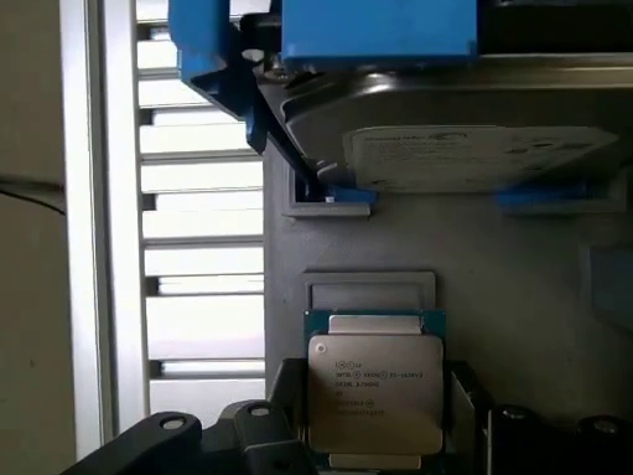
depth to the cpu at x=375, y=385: 5.6 in
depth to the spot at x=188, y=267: 9.2 in
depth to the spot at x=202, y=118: 9.1 in
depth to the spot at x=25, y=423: 43.7 in
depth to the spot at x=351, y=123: 3.7 in
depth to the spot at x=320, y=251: 8.6 in
